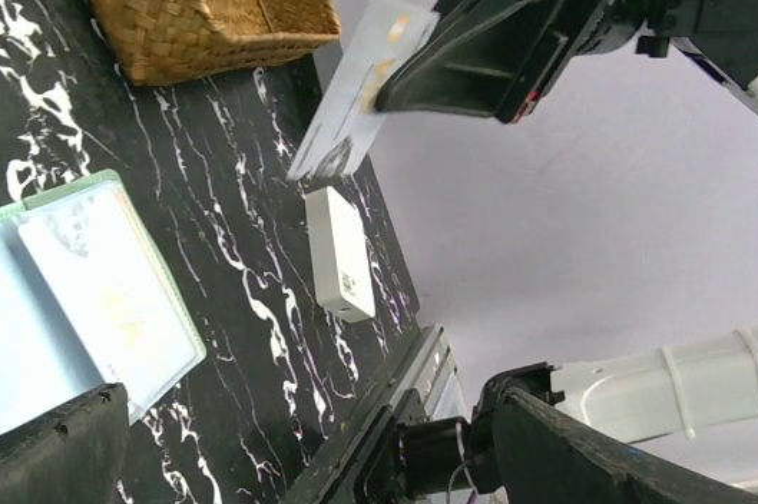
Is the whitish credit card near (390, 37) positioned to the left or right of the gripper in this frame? right
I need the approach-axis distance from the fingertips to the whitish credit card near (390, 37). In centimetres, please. 18.4cm
